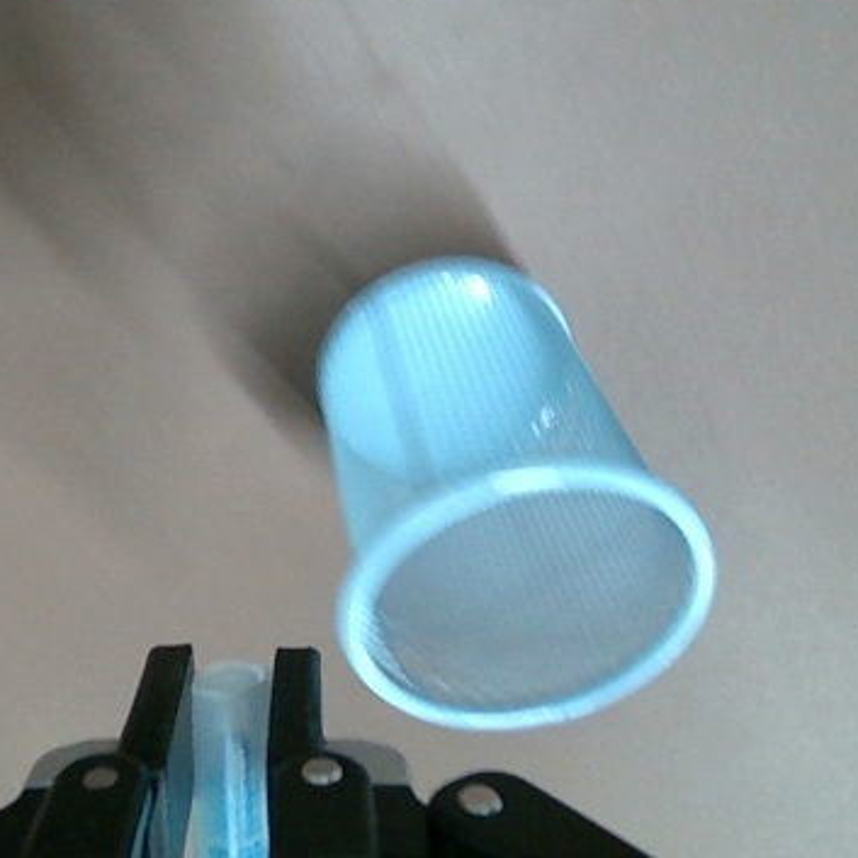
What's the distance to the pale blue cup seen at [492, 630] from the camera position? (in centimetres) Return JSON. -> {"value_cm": 26.3}
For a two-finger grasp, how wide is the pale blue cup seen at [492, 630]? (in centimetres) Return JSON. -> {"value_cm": 7.9}
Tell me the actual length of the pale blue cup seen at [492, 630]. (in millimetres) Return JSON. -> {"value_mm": 127}
